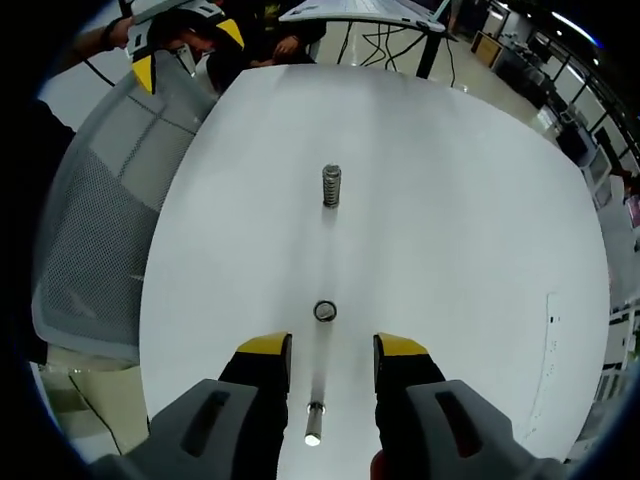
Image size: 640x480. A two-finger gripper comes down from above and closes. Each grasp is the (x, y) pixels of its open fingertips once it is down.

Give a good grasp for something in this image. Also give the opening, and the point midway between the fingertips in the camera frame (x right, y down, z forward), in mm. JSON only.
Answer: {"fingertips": [[317, 180], [347, 197]], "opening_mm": 33, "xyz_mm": [3, -51, 190]}

